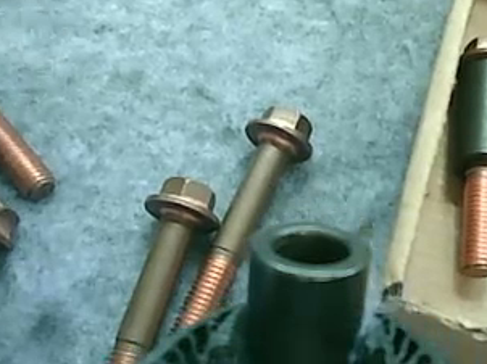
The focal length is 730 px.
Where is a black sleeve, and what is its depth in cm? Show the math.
Location: (307, 322)
Edges: (236, 337), (352, 353)
Apparent size = √((352 − 236)² + (353 − 337)²) = 117 px
Real size ≈ 1.9 cm
Depth = focal length × real size ÷ apparent size = 730 × 1.9 ÷ 117 = 11.9 cm
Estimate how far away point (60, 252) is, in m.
0.200
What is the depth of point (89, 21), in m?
0.239
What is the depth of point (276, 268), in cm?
10.9
